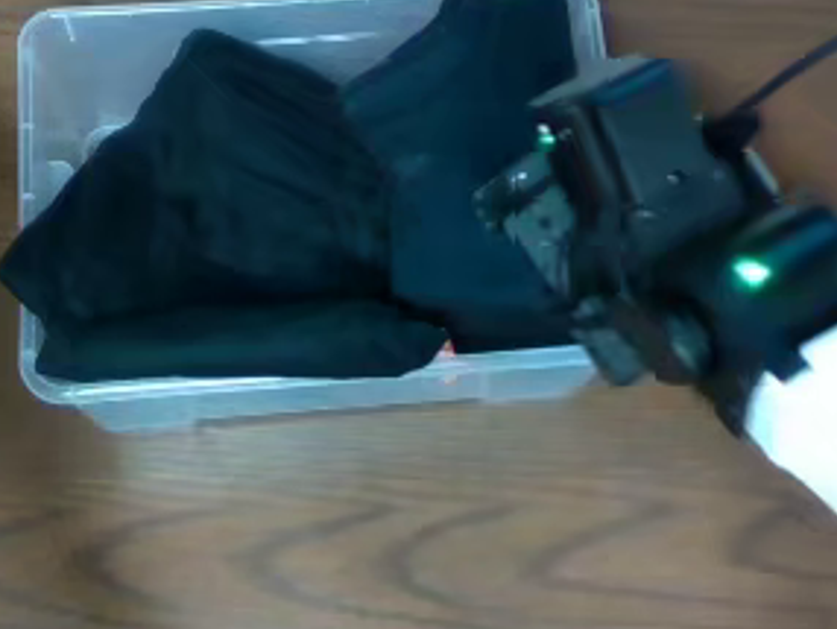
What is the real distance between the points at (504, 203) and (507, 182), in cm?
1.1
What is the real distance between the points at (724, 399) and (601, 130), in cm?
11.8
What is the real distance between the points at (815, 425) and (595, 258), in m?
0.166
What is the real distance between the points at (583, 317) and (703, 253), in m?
0.132
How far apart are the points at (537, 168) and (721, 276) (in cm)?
19.6
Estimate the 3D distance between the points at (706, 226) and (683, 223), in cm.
1.1
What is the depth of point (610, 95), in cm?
52.8
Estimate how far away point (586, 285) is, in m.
0.622
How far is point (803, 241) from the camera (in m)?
0.499
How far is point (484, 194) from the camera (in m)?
0.683
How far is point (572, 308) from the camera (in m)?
0.671
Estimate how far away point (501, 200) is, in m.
0.684
